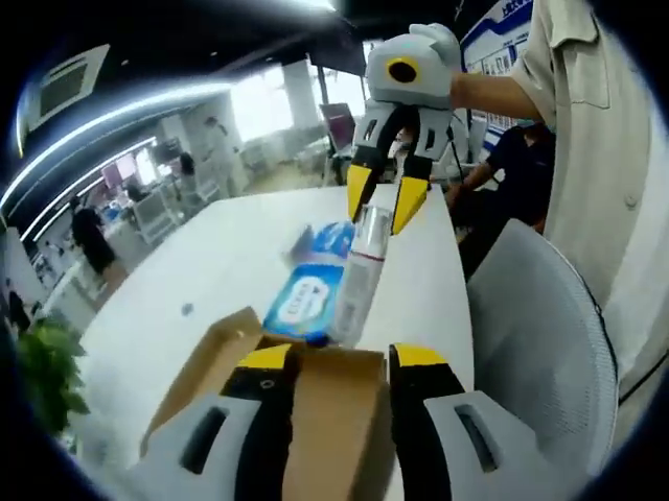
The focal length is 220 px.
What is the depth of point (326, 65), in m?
0.672
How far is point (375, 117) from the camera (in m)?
0.181
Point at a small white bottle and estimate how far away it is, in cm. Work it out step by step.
Location: (366, 260)
Edge pixels: (344, 272), (378, 281)
Span in the image = sqrt((378 - 344)**2 + (281 - 272)**2) = 35 px
True span ~ 2.7 cm
Distance = focal length * true span / span in the image = 220 * 2.7 / 35 = 17.0 cm
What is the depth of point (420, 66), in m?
0.124
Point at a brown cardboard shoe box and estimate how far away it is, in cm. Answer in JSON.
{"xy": [338, 423], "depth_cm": 21.7}
